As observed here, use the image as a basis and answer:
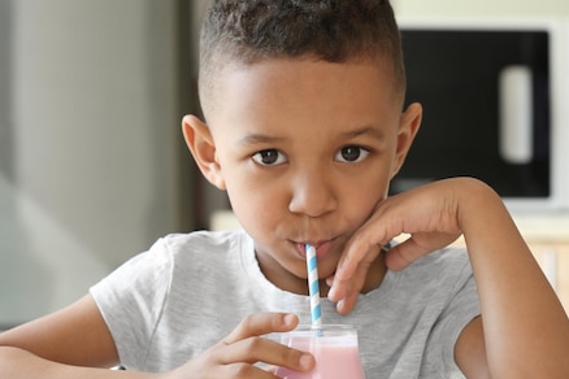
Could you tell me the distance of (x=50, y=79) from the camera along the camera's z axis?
2453 mm

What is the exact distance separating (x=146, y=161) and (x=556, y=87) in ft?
3.28

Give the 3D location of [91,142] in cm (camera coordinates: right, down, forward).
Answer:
(-41, -10, 244)

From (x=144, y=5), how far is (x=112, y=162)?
350mm

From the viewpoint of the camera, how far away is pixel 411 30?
8.72 ft

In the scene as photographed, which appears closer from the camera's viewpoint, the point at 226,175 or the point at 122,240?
the point at 226,175

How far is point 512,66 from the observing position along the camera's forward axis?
8.82 feet

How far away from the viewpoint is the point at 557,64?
270 cm

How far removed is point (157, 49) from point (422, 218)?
1.41m

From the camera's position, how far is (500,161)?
2643mm

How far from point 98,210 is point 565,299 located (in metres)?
1.02

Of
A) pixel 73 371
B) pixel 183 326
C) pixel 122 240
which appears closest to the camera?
pixel 73 371

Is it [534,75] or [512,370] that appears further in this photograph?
[534,75]

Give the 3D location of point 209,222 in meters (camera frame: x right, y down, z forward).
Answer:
(-0.18, 0.08, 2.73)

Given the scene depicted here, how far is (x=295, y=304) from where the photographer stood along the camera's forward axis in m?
1.30

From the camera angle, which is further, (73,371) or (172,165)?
(172,165)

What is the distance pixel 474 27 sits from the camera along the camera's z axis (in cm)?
268

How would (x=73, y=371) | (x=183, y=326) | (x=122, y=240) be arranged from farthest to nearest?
(x=122, y=240) → (x=183, y=326) → (x=73, y=371)

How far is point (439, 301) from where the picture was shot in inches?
51.4

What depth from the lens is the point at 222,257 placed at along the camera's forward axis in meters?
1.37

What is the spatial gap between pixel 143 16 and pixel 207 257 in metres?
1.22

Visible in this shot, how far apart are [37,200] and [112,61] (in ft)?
1.11

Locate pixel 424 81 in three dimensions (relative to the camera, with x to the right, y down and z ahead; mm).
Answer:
(328, -254, 2659)
